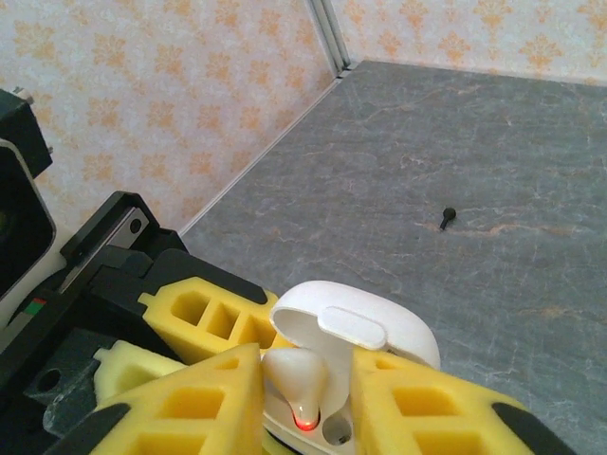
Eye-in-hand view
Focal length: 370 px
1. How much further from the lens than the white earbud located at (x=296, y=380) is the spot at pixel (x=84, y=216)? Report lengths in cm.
55 cm
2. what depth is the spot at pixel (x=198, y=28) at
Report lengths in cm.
65 cm
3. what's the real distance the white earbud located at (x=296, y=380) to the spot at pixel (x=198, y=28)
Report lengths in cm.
70 cm
